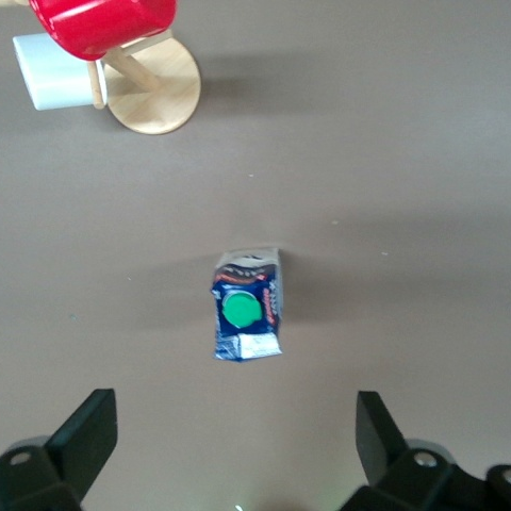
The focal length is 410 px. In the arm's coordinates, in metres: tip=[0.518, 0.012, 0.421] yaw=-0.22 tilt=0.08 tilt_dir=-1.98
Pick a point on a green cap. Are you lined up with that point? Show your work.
Green cap: at (241, 306)
Spot straight below the gripper: (255, 282)
Gap right in the image ~ -0.013 m
Gap up in the image ~ -0.018 m
Image right, in the arm's axes = (cos(yaw), sin(yaw)) = (cos(-0.22), sin(-0.22)) = (0.976, -0.218)
Image up, in the arm's axes = (-sin(yaw), cos(yaw)) = (0.218, 0.976)
Move = gap right * image right + gap up * image up = -0.013 * (0.976, -0.218) + (-0.018) * (0.218, 0.976) = (-0.017, -0.015) m
Target = tip + move = (0.518, 0.012) + (-0.017, -0.015) = (0.501, -0.003) m
Length of the move = sqrt((-0.017)**2 + (-0.015)**2) = 0.023 m
Lined up (within 0.02 m)? 0.023 >= 0.02, so no
